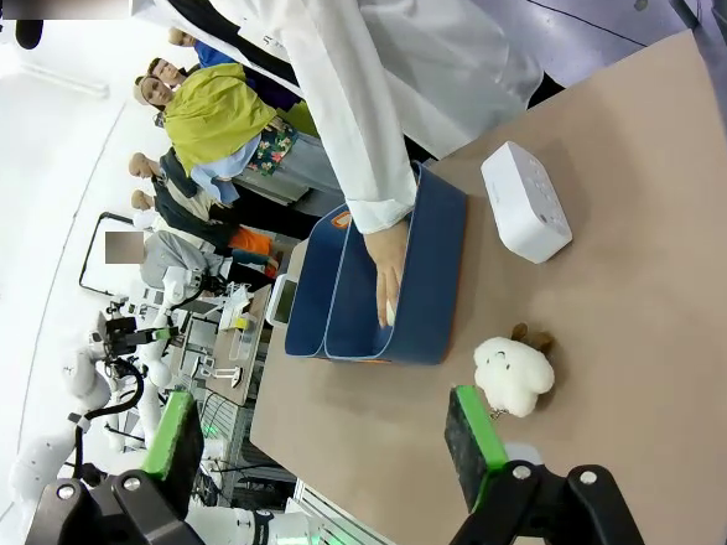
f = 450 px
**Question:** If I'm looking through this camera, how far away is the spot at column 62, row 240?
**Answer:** It's 4211 mm away.

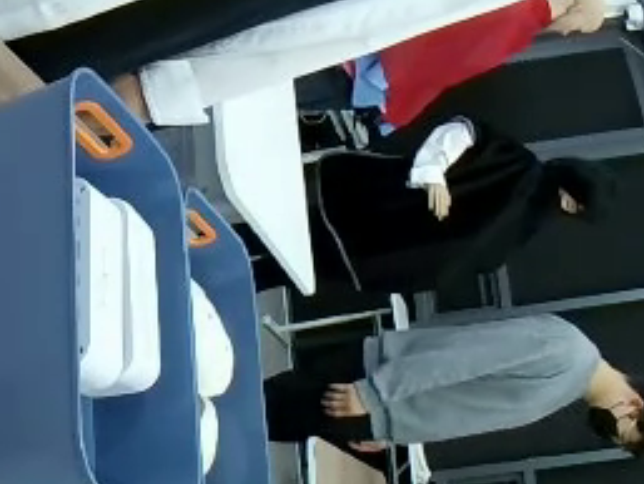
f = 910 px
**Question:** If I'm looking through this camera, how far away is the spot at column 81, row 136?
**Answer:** It's 649 mm away.

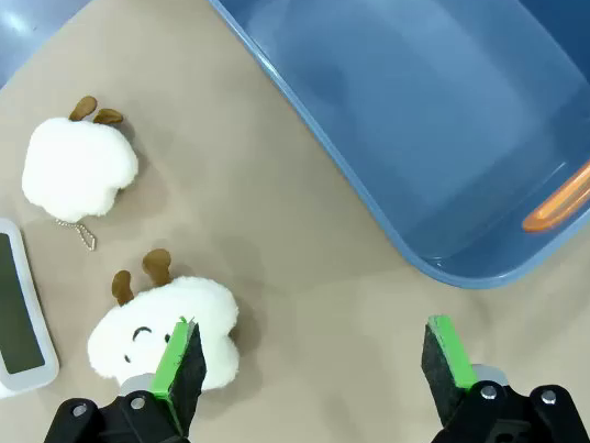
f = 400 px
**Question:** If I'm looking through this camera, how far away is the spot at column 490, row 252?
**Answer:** It's 174 mm away.

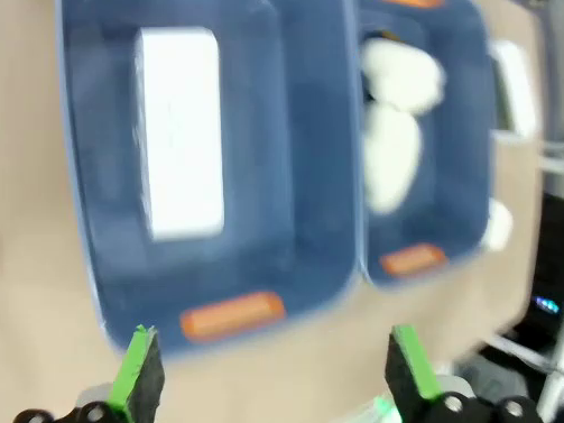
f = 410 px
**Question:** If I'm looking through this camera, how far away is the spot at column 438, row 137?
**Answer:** It's 448 mm away.

